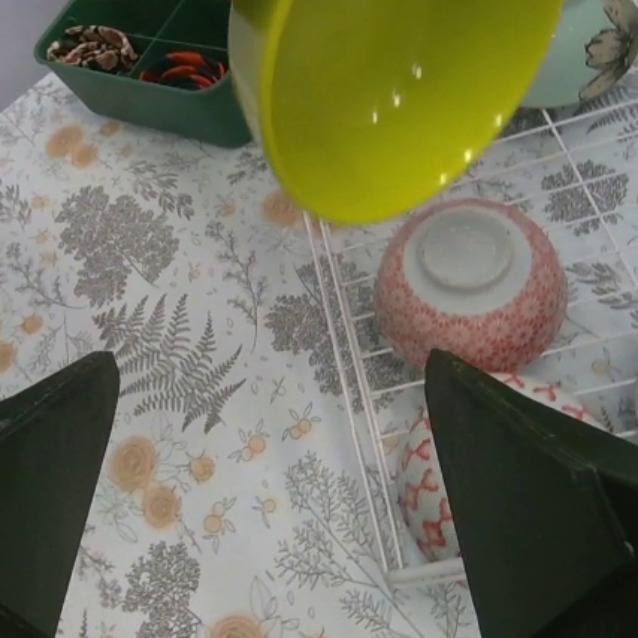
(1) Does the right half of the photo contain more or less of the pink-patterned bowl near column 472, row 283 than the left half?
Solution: more
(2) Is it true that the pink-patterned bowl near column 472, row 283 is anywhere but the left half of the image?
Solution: yes
